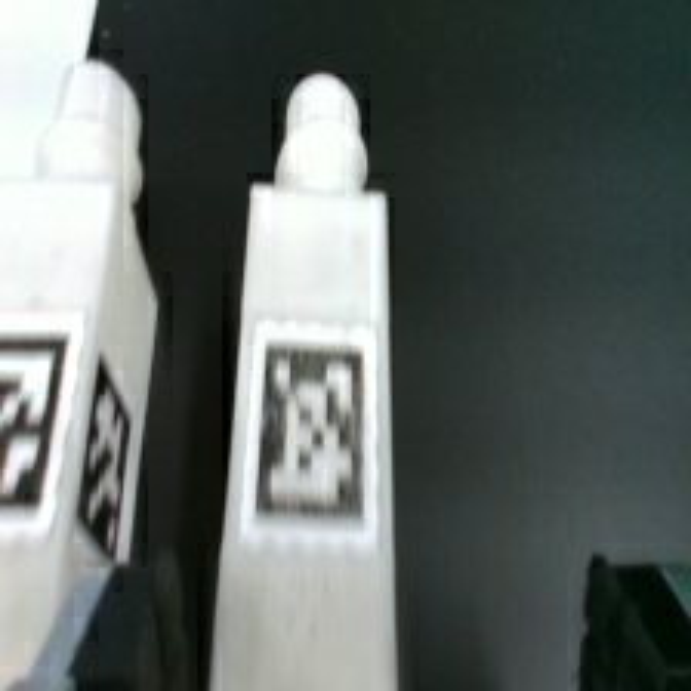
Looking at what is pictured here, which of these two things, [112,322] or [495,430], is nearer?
[112,322]

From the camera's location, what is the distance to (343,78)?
161 millimetres

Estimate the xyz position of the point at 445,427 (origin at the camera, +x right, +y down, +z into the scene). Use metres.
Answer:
(0.025, 0.013, 0.127)

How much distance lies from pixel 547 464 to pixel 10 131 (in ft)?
0.53

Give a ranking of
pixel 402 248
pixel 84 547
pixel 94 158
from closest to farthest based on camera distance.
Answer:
pixel 84 547 < pixel 94 158 < pixel 402 248

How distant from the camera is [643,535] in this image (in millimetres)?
122

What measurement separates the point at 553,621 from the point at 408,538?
35 mm

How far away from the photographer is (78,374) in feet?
0.31

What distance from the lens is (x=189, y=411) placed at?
0.12 m

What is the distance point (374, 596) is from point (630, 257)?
0.11 metres

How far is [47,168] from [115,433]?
0.04m

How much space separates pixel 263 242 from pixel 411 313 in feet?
0.16

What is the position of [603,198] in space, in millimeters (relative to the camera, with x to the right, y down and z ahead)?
(78, -25, 152)

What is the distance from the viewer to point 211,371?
0.13 metres

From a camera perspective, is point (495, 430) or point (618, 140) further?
point (618, 140)

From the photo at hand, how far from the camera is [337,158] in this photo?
12.4cm

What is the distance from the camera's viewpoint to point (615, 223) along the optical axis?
0.15 metres

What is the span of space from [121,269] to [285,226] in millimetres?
37

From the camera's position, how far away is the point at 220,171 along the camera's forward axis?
0.15 m

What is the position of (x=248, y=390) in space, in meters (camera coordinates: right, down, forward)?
(-0.020, 0.005, 0.095)

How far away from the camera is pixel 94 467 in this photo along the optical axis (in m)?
0.10

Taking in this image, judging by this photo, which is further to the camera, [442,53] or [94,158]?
[442,53]

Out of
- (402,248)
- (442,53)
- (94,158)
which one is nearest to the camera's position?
(94,158)
